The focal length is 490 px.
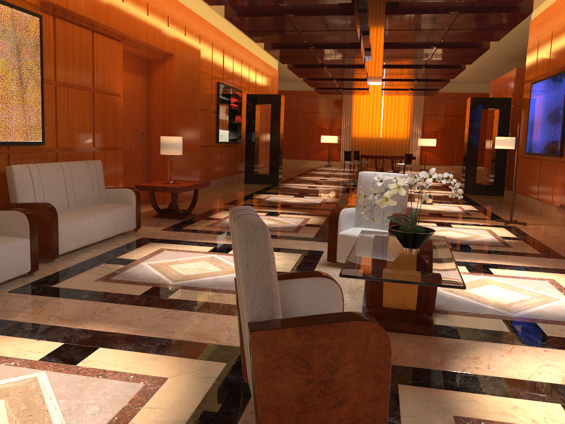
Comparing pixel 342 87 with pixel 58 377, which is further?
pixel 342 87

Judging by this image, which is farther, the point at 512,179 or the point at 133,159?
the point at 512,179

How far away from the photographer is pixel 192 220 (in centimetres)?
755

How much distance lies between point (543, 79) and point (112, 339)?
30.0 feet

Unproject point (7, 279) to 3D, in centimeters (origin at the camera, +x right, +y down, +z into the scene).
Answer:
(-227, 71, 403)

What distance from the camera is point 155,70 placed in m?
8.89

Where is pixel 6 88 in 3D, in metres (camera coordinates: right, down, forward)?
(-2.85, -1.07, 5.04)

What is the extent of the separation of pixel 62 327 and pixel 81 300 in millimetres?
546

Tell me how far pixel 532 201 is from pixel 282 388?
9.48 meters

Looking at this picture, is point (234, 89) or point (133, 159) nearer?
point (133, 159)

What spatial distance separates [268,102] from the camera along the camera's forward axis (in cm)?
1347

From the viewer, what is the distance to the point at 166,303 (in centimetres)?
377

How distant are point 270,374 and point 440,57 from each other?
10.9 meters

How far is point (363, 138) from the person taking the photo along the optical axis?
961 inches

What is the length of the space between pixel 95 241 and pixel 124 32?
3.28 m

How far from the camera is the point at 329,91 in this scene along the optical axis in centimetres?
2025

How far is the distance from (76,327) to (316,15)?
6.28 m

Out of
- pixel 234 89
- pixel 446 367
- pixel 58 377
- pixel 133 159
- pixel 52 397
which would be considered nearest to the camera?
pixel 52 397

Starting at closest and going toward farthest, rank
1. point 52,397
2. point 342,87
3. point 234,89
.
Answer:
1. point 52,397
2. point 234,89
3. point 342,87

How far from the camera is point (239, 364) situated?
2.80 meters

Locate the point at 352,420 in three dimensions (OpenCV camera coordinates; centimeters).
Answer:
(28, 90, 194)

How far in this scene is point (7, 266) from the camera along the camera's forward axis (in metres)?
4.00

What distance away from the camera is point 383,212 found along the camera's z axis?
5138 millimetres
